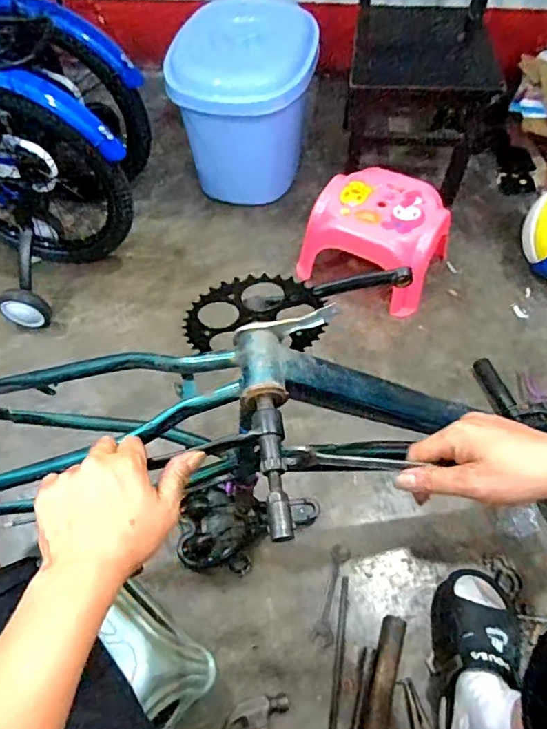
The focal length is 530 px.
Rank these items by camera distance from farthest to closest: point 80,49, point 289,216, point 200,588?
point 289,216 > point 80,49 > point 200,588

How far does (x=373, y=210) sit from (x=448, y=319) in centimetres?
29.7

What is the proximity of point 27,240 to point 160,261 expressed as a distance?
1.004 ft

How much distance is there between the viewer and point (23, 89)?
2.989ft

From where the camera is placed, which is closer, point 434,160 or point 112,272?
point 112,272

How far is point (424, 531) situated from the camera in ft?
3.034

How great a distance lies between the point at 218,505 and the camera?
2.988 ft

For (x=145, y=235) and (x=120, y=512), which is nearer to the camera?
(x=120, y=512)

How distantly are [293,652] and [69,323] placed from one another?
2.691 ft

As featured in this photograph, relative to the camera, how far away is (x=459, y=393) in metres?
1.068

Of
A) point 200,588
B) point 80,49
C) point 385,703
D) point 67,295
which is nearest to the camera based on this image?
point 385,703

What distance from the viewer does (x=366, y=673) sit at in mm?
779

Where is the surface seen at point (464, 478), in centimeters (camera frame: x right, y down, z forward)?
(15.3, 9.2, 42.7)

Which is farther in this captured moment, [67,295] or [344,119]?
[344,119]

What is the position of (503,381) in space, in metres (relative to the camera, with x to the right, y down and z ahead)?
(0.457, 0.035, 1.076)

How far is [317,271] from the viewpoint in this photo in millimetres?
1291

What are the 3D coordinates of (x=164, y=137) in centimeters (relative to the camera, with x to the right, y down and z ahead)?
(-31.3, -64.8, 153.8)

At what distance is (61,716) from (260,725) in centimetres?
55.9

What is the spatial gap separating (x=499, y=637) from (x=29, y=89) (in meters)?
1.148

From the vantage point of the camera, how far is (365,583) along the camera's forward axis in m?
0.877

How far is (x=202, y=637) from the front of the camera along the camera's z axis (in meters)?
0.821

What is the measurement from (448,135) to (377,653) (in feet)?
4.078

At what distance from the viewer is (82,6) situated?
1554mm
